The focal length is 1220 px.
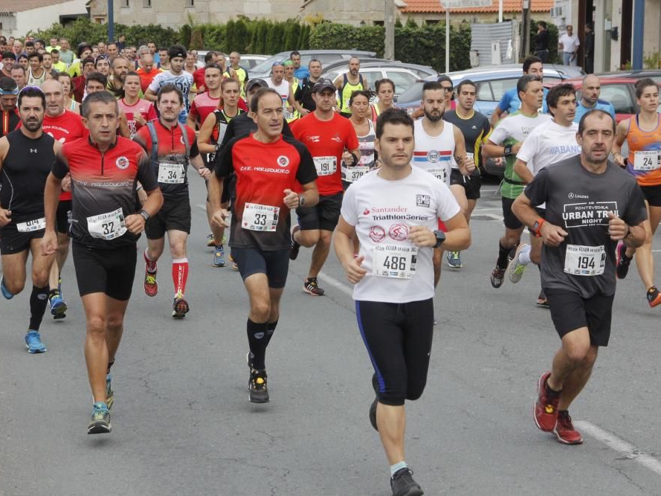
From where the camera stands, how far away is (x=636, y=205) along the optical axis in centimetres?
636

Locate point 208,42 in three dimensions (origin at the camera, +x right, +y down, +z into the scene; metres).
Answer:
(-6.09, -10.26, 60.86)

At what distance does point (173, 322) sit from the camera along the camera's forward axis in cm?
981

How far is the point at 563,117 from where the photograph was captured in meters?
9.46

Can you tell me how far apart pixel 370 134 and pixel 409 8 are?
160 feet

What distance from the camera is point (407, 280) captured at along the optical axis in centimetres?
572

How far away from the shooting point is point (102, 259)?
6.94 meters

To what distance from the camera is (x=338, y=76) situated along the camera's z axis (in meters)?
23.9

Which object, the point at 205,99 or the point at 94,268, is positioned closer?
the point at 94,268

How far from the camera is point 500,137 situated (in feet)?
34.8

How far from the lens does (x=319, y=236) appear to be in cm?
1050

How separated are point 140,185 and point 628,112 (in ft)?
35.6

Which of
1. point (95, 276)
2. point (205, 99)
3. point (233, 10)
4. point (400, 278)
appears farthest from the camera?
point (233, 10)

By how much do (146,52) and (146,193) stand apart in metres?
12.5

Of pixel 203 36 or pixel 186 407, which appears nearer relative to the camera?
pixel 186 407

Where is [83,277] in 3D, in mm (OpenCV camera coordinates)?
(-1388, 167, 6854)

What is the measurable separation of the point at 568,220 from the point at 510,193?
412cm

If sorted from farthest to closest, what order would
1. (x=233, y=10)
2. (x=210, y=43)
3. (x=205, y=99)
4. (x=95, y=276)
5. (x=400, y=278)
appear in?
(x=233, y=10)
(x=210, y=43)
(x=205, y=99)
(x=95, y=276)
(x=400, y=278)

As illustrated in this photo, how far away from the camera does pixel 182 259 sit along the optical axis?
10.0 metres

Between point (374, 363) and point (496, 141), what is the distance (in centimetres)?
523

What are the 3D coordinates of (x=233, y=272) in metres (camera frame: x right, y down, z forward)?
(-0.96, 0.24, 12.09)

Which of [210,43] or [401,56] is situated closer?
[401,56]

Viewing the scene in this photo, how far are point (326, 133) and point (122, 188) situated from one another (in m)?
3.76
